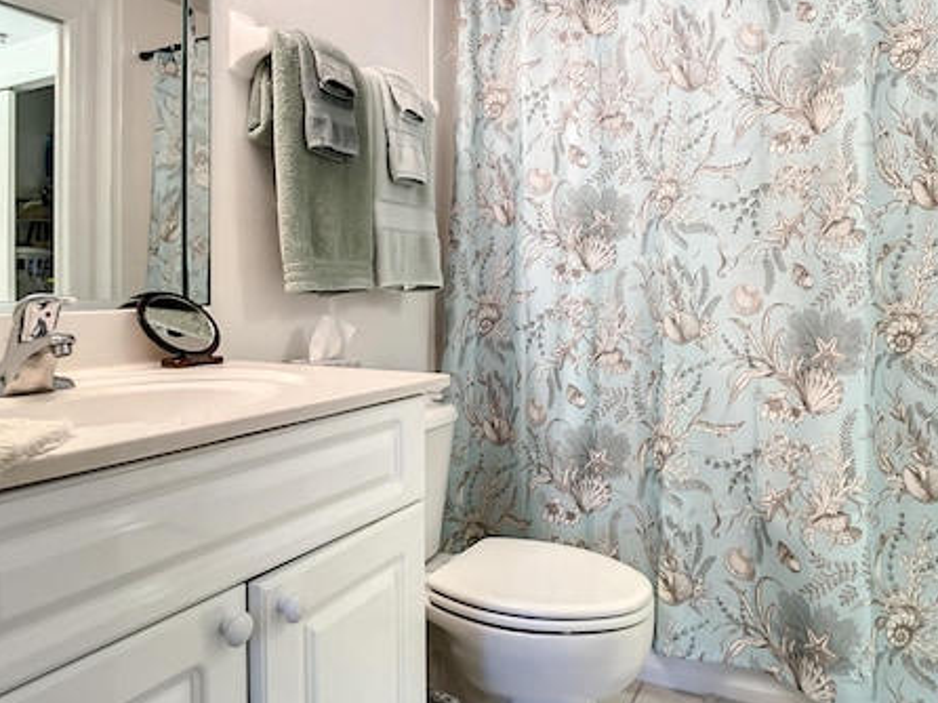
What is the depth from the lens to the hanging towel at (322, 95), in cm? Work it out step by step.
Edge pixels: (320, 40), (332, 158)
Actual size parallel to the image plane ≈ 24.5 cm
Size in pixels = √((332 − 320)² + (158 − 40)²) = 119 px
Focal length ≈ 680 px
Distance = focal length × actual size ÷ size in pixels = 680 × 24.5 ÷ 119 = 140.0 cm
